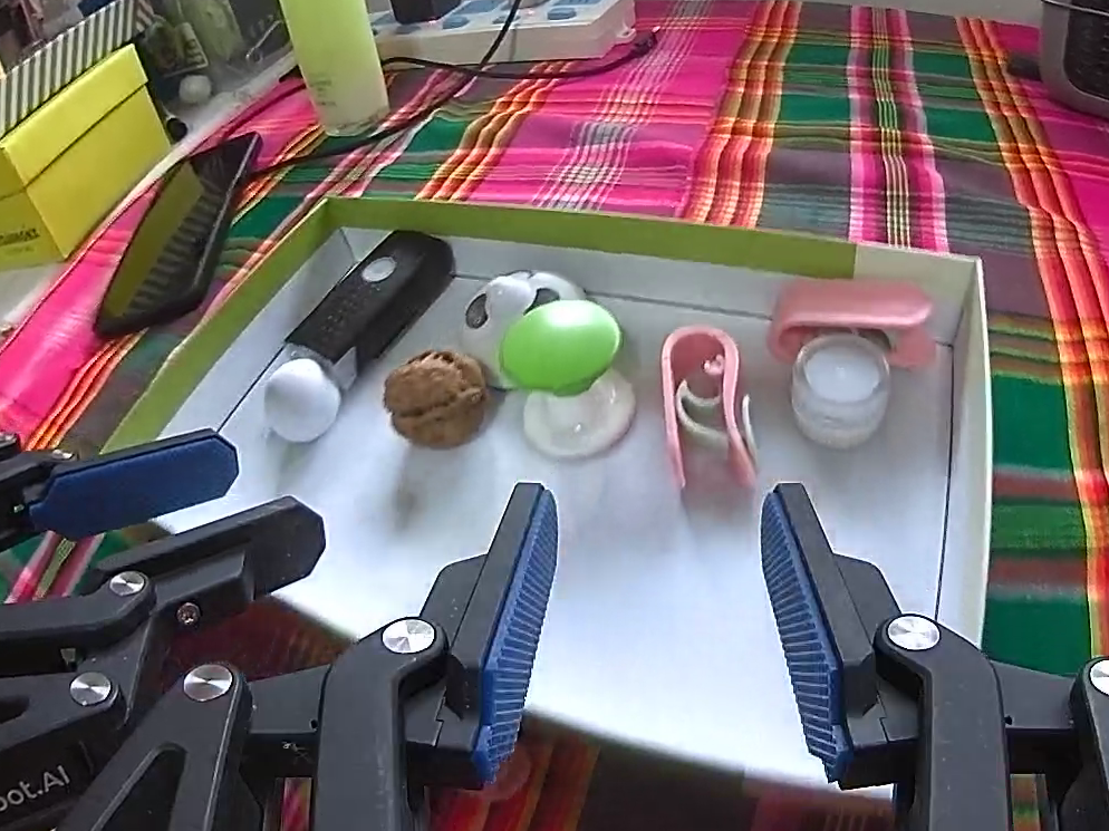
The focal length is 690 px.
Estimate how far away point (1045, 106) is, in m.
0.323
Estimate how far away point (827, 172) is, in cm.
27.8
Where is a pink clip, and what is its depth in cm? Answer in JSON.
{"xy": [815, 306], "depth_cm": 19.4}
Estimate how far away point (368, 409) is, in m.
0.213
